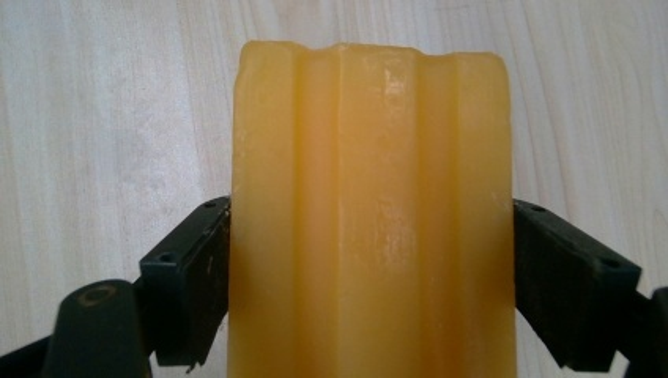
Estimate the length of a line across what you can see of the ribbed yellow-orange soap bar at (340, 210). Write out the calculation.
True span ≈ 6.5 cm
Endpoints: (232, 210), (511, 210)
Span in pixels = 511 - 232 = 279 px
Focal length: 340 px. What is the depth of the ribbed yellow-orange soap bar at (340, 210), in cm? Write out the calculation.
Depth = focal length × true span / span in pixels = 340 × 6.5 / 279 = 7.9 cm
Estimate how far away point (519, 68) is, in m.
0.182
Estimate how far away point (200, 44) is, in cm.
16.9
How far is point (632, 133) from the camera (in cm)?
18.5
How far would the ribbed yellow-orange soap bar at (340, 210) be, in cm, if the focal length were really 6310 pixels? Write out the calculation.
Depth = focal length × true span / span in pixels = 6310 × 6.5 / 279 = 147.0 cm
